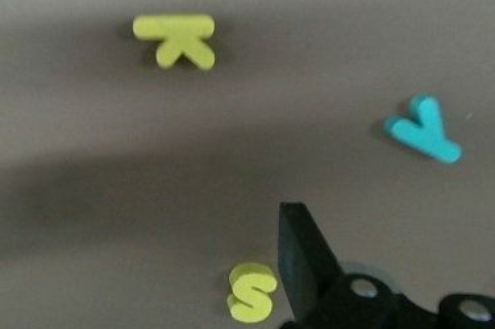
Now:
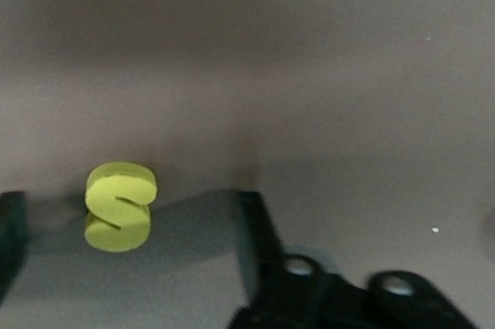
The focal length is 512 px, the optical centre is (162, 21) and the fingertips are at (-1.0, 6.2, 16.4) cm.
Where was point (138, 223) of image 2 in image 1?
[265, 304]
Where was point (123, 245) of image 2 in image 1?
[253, 318]
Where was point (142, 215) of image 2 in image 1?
[267, 299]
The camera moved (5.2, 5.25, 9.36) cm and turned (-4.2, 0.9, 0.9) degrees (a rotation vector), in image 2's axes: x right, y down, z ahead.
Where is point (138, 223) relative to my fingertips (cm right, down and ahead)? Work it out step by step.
Same point in image 1: (265, 304)
Lens distortion: small
Corrected for the turn = (265, 304) rotated by (4.2, -0.9, -0.9) degrees = (257, 255)
Shift in x = 257 - 138 = 119 px
Pixels from centre = 257 - 162 = 95 px
Depth = (focal length * move right - pixels from centre * move ahead) / shift = (512 * 5.2 - 95 * 9.36) / 119 = (2662.4 - 889.2) / 119 = 1773.2 / 119 = 14.9 cm
Right of the camera = (x - centre x) * depth / focal length = (138 - 162) * 14.9 / 512 = -0.7 cm
Down from the camera = (y - centre y) * depth / focal length = (223 - 21) * 14.9 / 512 = 5.9 cm
Offset = (right, down, depth) - fingertips = (-0.7, 5.9, 14.9) - (-1.0, 6.2, 16.4) = (0.3, -0.3, -1.5) cm
Between the fingers? yes
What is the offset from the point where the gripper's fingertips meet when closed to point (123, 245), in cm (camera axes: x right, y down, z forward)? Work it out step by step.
Same point in image 1: (253, 318)
Lens distortion: small
Corrected for the turn = (253, 318) rotated by (4.2, -0.9, -0.9) degrees = (246, 268)
Shift in x = 246 - 123 = 123 px
Pixels from centre = 246 - 162 = 84 px
Depth = (focal length * move right - pixels from centre * move ahead) / shift = (512 * 5.2 - 84 * 9.36) / 123 = (2662.4 - 786.24) / 123 = 1876.16 / 123 = 15.3 cm
Right of the camera = (x - centre x) * depth / focal length = (123 - 162) * 15.3 / 512 = -1.2 cm
Down from the camera = (y - centre y) * depth / focal length = (245 - 21) * 15.3 / 512 = 6.7 cm
Offset = (right, down, depth) - fingertips = (-1.2, 6.7, 15.3) - (-1.0, 6.2, 16.4) = (-0.2, 0.5, -1.1) cm
Between the fingers? yes
